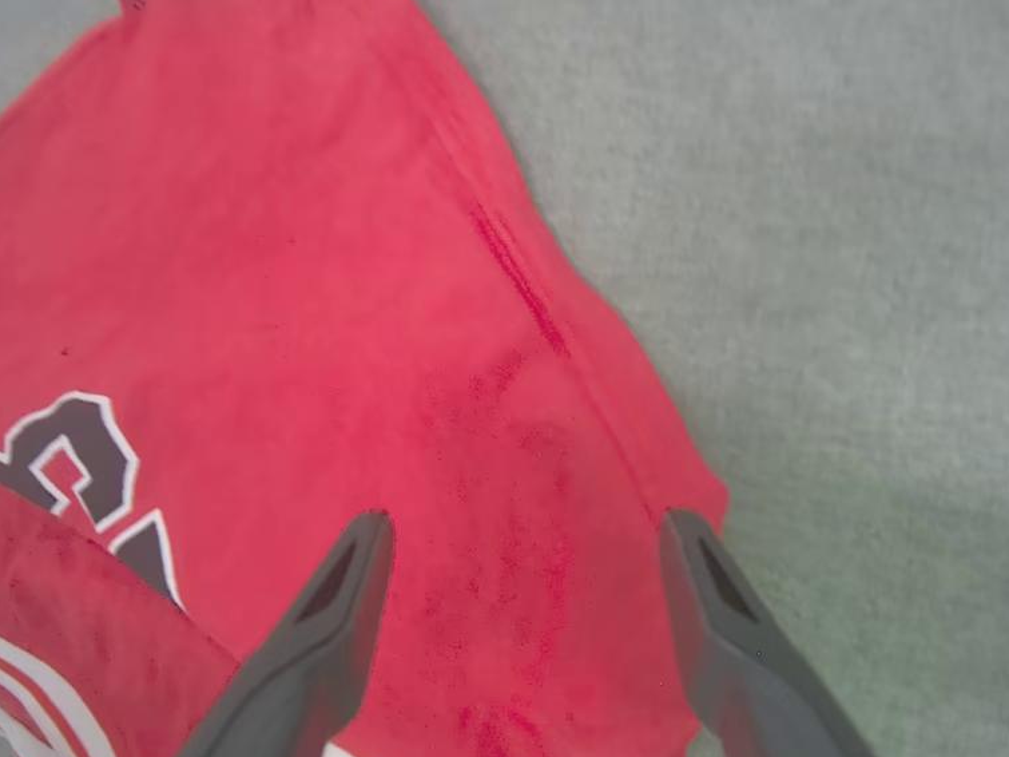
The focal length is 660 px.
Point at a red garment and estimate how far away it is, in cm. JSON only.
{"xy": [227, 312], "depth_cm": 20.4}
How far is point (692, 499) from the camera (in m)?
0.156
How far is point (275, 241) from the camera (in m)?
0.203
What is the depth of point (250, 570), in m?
0.186
